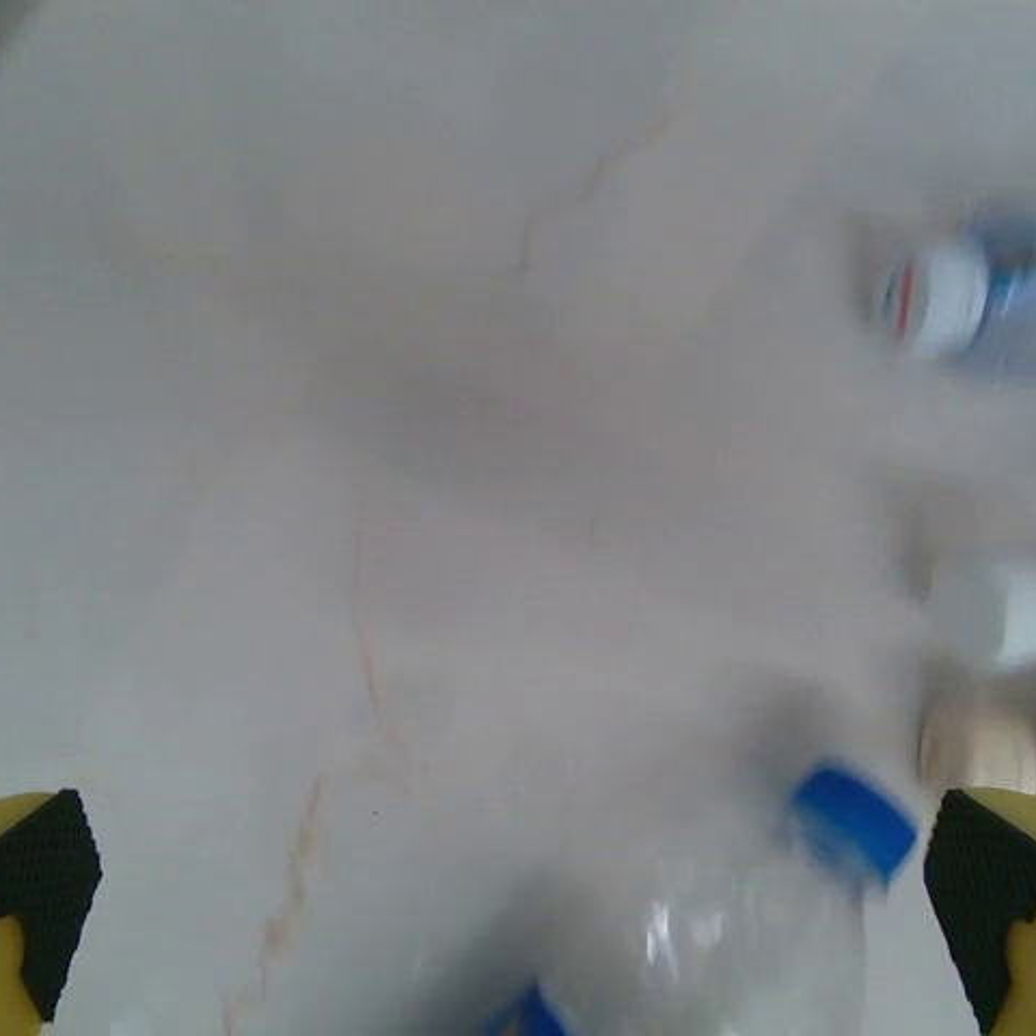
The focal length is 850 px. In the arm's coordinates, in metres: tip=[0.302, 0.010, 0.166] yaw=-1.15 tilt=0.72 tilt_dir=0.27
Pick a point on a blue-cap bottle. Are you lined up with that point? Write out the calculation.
Blue-cap bottle: pixel (853, 821)
Spot straight below the gripper: (435, 779)
Gap right in the picture ≈ 0.105 m
Gap up in the picture ≈ -0.011 m
Picture right, in the arm's axes = (cos(yaw), sin(yaw)) = (cos(-1.15), sin(-1.15)) = (0.408, -0.913)
Picture up, in the arm's axes = (-sin(yaw), cos(yaw)) = (0.913, 0.408)
Move = gap right × picture right + gap up × picture up = 0.105 × (0.408, -0.913) + (-0.011) × (0.913, 0.408) = (0.033, -0.100) m
Goal = tip + move = (0.302, 0.010) + (0.033, -0.100) = (0.335, -0.090) m
Distance to move = √(0.033² + (-0.100)²) = 0.105 m
Lined up (within 0.02 m)? 0.105 ≥ 0.02, so no
